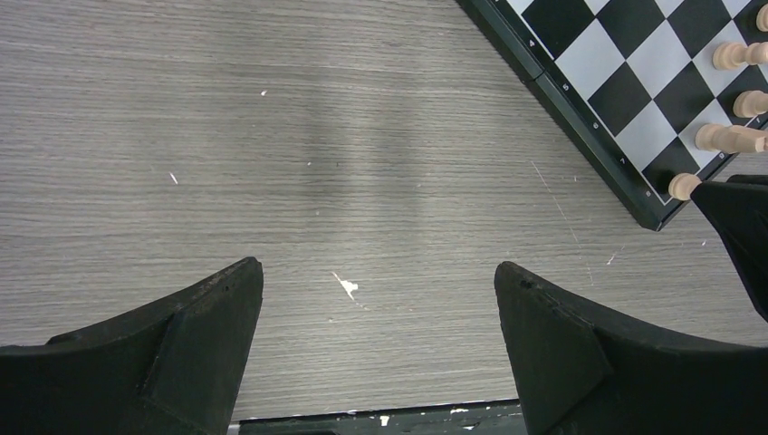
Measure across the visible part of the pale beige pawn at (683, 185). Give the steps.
Actual size: about 1.7 cm
Opposite edges: (675, 197), (691, 174)
Size in pixels = sqrt((691 - 675)^2 + (197 - 174)^2) = 28 px
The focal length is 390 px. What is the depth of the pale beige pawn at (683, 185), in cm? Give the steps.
Distance from the camera = focal length * actual size / size in pixels = 390 * 1.7 / 28 = 23.7 cm
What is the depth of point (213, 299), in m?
0.106
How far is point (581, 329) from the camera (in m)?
0.083
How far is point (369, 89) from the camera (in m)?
0.223
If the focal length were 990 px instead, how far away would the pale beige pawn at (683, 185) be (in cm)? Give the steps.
Distance from the camera = focal length * actual size / size in pixels = 990 * 1.7 / 28 = 60.1 cm
